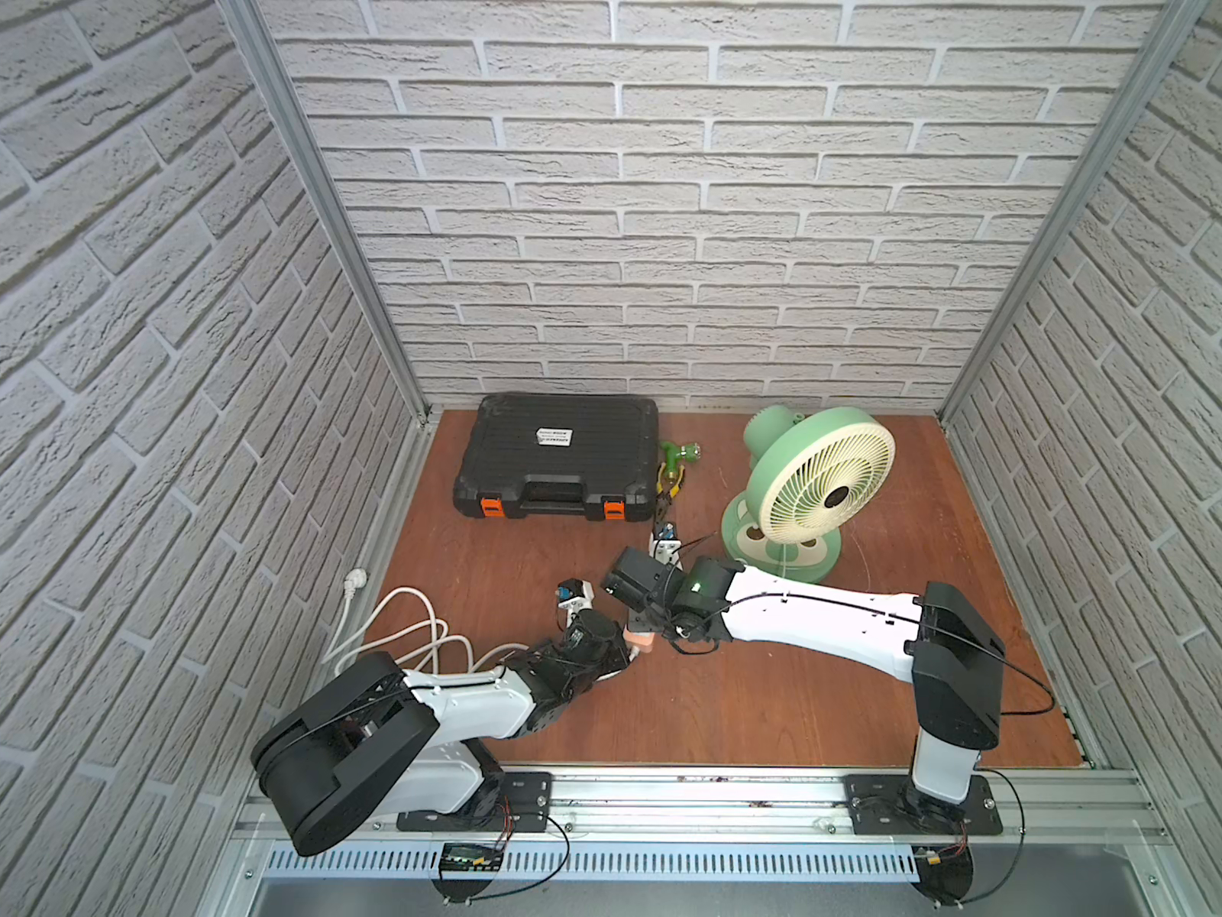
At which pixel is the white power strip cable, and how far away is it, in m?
(353, 581), 0.987 m
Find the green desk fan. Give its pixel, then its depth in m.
(809, 480), 0.769 m
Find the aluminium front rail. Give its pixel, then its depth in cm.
(705, 842), 72.5 cm
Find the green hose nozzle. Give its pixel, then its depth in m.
(690, 453), 1.117 m
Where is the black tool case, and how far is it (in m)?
(569, 455), 1.059 m
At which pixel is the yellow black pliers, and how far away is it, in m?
(664, 496), 1.071 m
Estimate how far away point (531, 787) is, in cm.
76.3
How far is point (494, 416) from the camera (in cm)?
111.6
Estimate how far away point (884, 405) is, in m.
1.264
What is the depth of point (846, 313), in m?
1.075
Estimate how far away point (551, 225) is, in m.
0.941
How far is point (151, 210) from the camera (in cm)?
58.6
